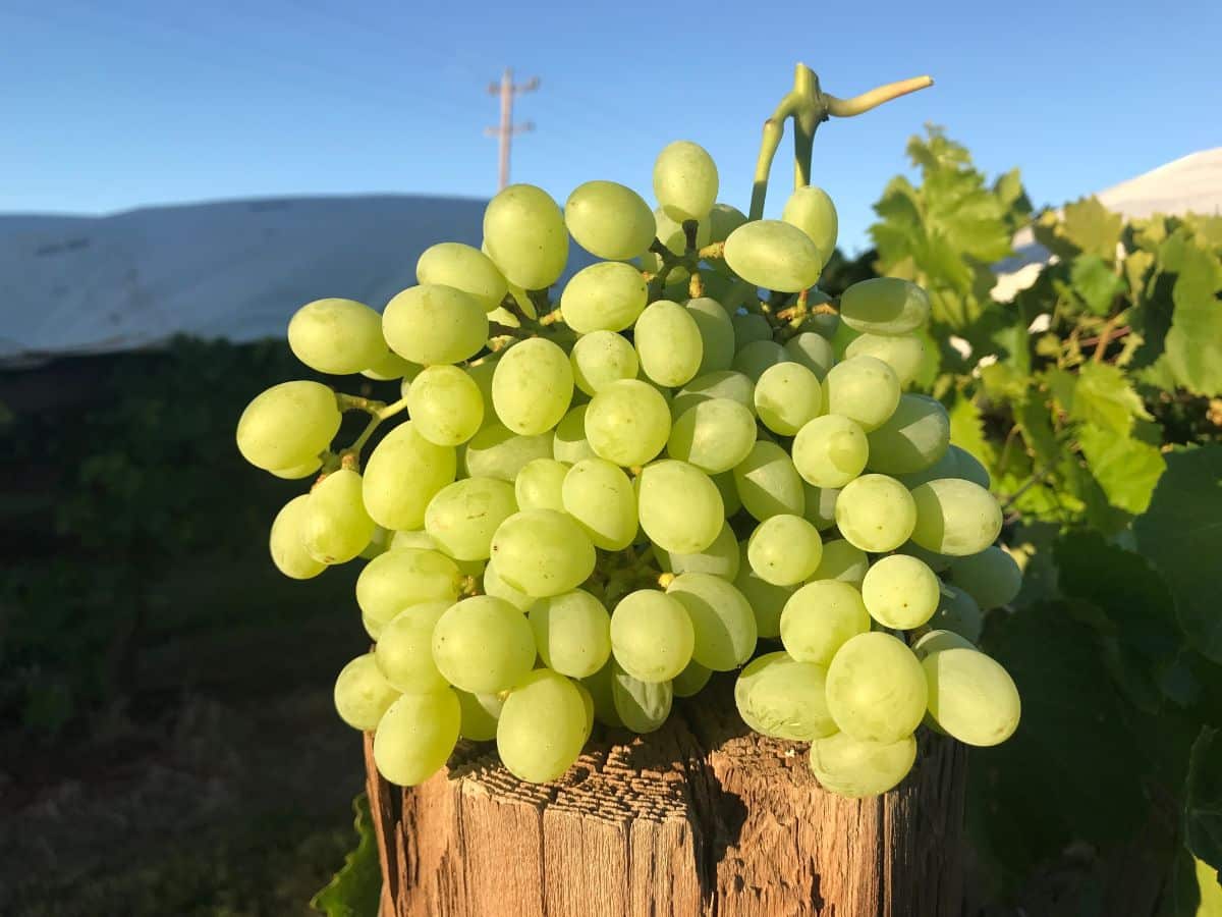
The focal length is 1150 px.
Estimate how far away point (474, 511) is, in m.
0.280
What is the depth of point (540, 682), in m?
0.273
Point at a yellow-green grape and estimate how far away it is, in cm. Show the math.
Position in the image: (861, 764)
Edges: (811, 765), (914, 762)
Size in the image = √((914 − 811)² + (765 − 762)²) = 103 px
True size ≈ 2.4 cm
Distance = focal length × true size ÷ size in the image = 1150 × 2.4 ÷ 103 = 26.8 cm
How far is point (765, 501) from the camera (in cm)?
28.4
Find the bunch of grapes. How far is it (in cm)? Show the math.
Position in the image: (647, 490)
Edges: (250, 405), (1019, 576)
Size in the image = √((1019 − 250)² + (576 − 405)²) = 788 px
True size ≈ 19.4 cm
Distance = focal length × true size ÷ size in the image = 1150 × 19.4 ÷ 788 = 28.3 cm
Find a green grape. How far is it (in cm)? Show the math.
Position in the image: (876, 689)
Edges: (862, 634), (890, 741)
Size in the image = √((890 − 862)² + (741 − 634)²) = 111 px
True size ≈ 2.4 cm
Distance = focal length × true size ÷ size in the image = 1150 × 2.4 ÷ 111 = 24.9 cm
